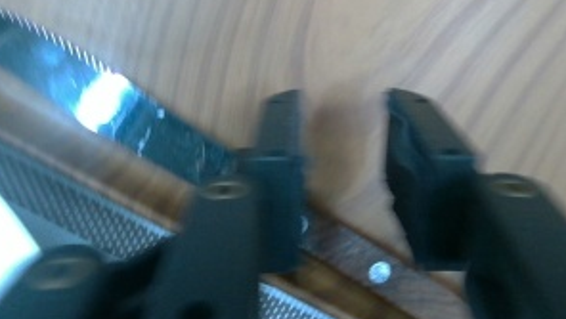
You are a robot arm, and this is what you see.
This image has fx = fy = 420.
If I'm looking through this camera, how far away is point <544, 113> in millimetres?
127 mm
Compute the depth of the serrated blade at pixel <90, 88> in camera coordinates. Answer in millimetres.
118 mm
